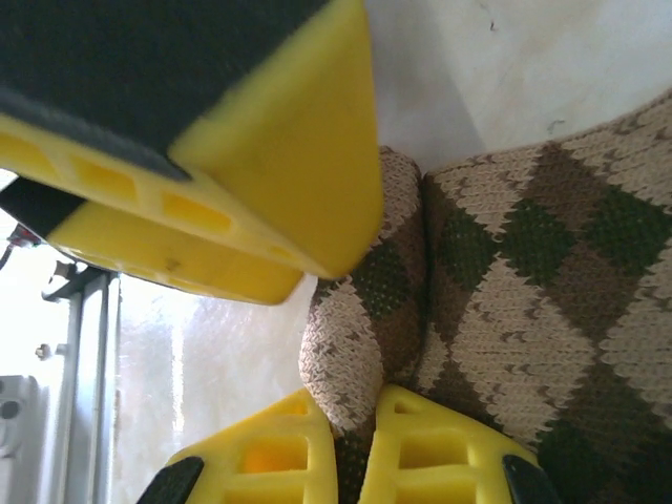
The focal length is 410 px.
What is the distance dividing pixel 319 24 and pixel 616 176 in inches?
2.26

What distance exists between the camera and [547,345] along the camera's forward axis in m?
0.07

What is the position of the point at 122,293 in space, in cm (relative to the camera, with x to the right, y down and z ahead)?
(-10.5, 1.8, 20.2)

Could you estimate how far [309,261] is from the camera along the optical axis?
6.4 cm

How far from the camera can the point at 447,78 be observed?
0.11m

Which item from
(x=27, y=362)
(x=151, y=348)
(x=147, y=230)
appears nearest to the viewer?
(x=147, y=230)

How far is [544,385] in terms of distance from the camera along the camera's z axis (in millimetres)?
71

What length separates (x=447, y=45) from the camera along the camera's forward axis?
11.6 centimetres

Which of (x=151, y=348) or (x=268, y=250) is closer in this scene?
(x=268, y=250)

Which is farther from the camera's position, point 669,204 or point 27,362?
point 27,362

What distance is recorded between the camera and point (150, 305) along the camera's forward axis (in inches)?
7.18

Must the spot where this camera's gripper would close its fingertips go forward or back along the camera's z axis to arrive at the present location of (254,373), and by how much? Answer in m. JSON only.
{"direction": "forward", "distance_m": 0.040}

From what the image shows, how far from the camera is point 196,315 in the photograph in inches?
6.29

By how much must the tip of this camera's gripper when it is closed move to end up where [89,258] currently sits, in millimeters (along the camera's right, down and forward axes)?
(-64, -35, 11)

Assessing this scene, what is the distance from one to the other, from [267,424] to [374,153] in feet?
0.17

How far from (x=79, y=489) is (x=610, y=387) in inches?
8.58

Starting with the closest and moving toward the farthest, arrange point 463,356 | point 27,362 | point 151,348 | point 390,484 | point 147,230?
1. point 390,484
2. point 463,356
3. point 147,230
4. point 151,348
5. point 27,362

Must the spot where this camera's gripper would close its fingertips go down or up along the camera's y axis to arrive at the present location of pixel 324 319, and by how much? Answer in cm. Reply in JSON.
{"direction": "up", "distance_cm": 2.3}

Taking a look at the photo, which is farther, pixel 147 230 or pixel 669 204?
pixel 147 230

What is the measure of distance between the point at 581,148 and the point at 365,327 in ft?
0.17

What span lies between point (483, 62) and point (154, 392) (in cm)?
16.4

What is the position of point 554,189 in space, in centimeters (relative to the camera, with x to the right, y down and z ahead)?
(4.1, -1.3, 7.7)

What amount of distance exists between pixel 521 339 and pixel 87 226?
103 millimetres

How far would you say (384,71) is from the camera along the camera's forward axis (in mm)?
128

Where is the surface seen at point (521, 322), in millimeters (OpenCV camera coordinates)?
(34, 12, 76)

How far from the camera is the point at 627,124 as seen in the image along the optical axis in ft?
0.24

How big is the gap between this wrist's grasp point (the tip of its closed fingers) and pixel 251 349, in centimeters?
5.2
